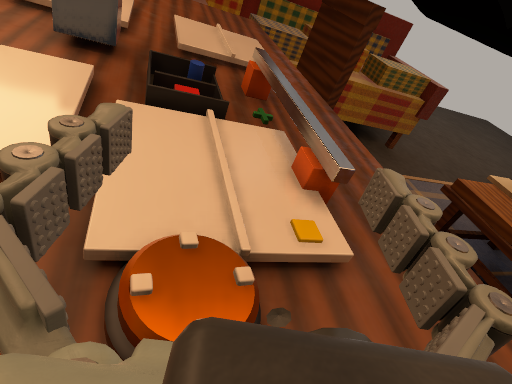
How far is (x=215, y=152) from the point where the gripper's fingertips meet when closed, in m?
0.252

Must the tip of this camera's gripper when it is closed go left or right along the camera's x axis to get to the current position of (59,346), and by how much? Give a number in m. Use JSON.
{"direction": "left", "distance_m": 0.037}

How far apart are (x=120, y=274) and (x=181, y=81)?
379 mm

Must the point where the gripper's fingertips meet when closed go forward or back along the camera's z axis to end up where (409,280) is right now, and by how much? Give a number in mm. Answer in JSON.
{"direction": "back", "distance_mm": 37}

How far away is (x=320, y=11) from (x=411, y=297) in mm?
1736

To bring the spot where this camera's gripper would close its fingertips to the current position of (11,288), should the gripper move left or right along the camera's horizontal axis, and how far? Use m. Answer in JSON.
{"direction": "left", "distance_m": 0.046}

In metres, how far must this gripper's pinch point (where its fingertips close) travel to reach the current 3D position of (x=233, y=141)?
0.295

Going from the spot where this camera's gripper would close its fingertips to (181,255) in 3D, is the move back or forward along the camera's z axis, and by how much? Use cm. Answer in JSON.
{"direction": "forward", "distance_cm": 9.3}

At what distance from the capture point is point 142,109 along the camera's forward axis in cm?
42.3

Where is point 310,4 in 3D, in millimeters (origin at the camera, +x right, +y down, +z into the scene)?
(459, -1580, 2598)

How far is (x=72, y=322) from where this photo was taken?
8.57 inches

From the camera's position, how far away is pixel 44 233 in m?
0.088

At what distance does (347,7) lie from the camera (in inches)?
52.32

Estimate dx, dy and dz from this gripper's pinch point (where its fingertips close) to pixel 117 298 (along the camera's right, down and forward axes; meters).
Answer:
(-0.100, 0.093, 0.074)

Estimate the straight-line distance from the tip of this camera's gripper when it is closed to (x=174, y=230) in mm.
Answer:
157

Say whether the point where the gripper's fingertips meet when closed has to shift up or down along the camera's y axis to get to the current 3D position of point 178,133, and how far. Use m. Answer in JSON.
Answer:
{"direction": "up", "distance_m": 0.061}

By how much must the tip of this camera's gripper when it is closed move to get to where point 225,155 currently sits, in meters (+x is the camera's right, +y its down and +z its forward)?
(-0.040, -0.032, 0.253)

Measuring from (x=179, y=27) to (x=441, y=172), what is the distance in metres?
2.872

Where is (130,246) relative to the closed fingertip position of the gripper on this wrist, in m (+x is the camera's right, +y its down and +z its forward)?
(-0.102, 0.060, 0.102)

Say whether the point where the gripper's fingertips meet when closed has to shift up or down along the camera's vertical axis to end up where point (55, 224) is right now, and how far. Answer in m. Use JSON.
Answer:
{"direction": "down", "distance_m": 0.026}
